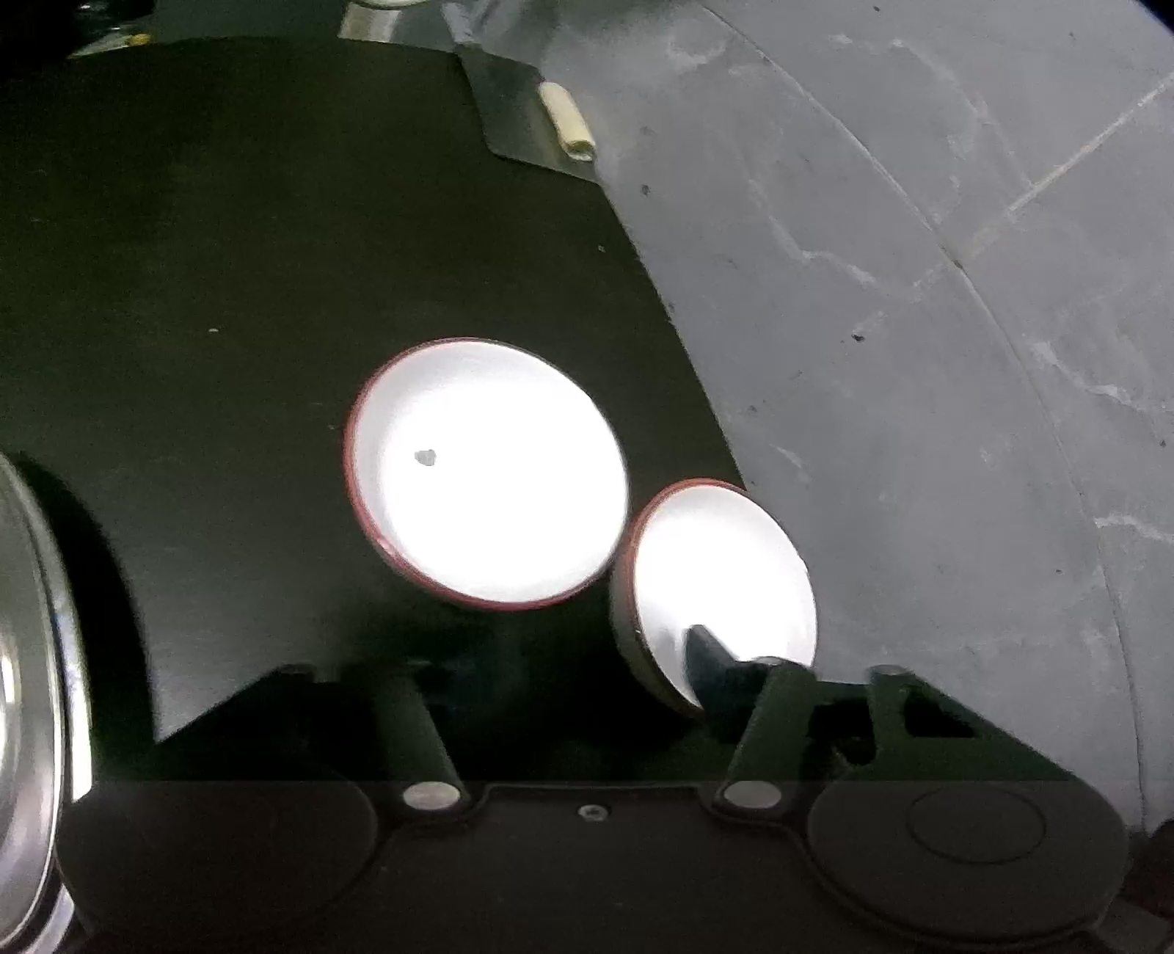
Would you say the smaller-looking bowl at (486,478) is wider than 4.5 centimeters? (Y/N) Y.
Give me the depth of the smaller-looking bowl at (486,478). Answer in a sentence. The camera is 18.7 centimeters from the smaller-looking bowl at (486,478).
